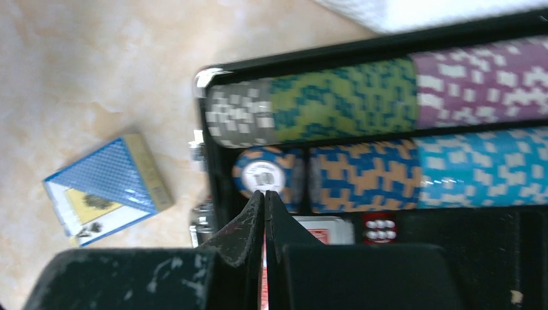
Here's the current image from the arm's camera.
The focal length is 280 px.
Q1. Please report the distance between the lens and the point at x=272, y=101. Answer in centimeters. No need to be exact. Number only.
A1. 15

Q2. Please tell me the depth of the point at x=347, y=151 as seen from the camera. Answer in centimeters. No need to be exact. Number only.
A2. 15

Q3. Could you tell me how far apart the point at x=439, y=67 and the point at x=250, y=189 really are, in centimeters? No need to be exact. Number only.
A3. 13

